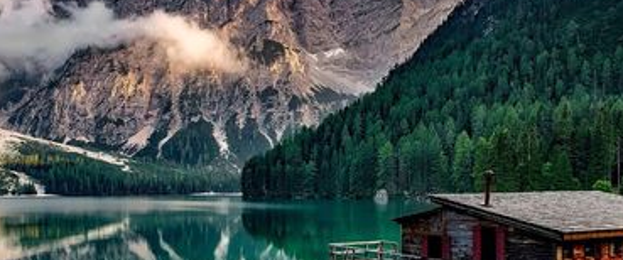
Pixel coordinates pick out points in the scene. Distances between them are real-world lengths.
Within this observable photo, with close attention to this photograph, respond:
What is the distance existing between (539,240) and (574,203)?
8.64 m

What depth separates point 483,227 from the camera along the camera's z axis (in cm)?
3858

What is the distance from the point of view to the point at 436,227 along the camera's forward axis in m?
41.5

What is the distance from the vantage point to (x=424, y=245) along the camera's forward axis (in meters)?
42.3

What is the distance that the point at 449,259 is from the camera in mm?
40437

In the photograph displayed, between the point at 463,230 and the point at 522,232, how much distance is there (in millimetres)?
3866

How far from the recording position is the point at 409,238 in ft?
143

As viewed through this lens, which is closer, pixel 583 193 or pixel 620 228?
pixel 620 228

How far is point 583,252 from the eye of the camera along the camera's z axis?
36.1 m

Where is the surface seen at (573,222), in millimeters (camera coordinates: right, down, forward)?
(12031, 4229, 36844)

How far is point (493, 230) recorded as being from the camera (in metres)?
38.0

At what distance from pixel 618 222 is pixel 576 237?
491 centimetres

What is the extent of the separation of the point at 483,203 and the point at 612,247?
626 centimetres

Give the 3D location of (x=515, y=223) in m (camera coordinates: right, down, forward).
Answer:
(9.20, 4.21, 36.16)

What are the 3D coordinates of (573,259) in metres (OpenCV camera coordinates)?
(11.62, 5.73, 35.62)

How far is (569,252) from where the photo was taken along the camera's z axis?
3549 cm

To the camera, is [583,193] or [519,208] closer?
[519,208]

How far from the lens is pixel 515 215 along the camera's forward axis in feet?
121

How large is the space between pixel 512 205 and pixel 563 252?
5411 mm

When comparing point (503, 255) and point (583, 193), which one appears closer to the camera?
point (503, 255)

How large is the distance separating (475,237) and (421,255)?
457cm
